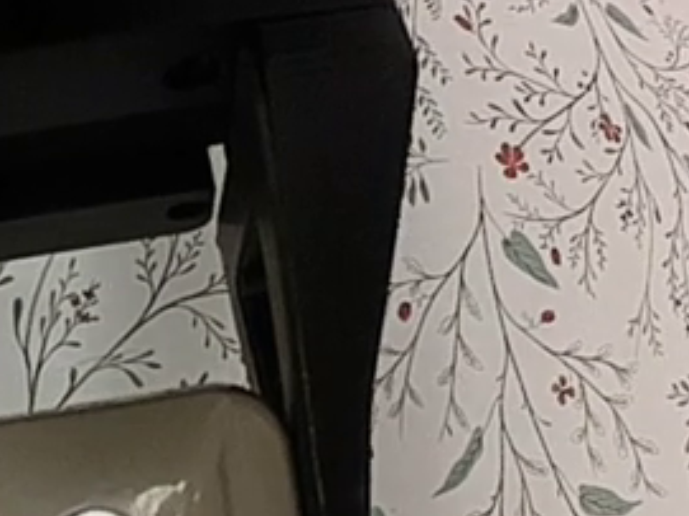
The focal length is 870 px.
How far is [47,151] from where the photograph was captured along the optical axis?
126mm

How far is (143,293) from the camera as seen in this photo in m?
0.306

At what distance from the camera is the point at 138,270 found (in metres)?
0.308

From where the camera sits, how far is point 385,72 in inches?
4.03

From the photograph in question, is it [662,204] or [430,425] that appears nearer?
[430,425]

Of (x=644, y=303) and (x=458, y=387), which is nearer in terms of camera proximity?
(x=458, y=387)

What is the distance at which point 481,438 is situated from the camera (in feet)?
1.104

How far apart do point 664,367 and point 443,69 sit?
0.174 metres

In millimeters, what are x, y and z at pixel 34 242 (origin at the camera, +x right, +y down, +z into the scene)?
(-54, -3, 144)

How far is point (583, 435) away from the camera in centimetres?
35.7

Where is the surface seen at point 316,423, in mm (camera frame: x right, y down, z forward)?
(-3, 19, 101)

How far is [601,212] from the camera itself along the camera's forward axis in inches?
16.27

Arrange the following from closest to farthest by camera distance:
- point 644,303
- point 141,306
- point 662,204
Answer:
point 141,306, point 644,303, point 662,204

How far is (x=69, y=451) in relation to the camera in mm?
95

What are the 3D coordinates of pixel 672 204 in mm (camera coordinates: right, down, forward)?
(174, -29, 439)

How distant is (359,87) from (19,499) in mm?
63

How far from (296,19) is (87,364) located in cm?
21.4

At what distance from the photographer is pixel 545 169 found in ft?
1.342

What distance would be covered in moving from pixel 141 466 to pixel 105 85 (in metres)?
0.047

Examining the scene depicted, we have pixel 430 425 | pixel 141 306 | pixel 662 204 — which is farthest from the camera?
pixel 662 204

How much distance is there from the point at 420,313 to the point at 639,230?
142 millimetres

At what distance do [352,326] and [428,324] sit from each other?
248 mm

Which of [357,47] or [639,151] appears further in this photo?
[639,151]
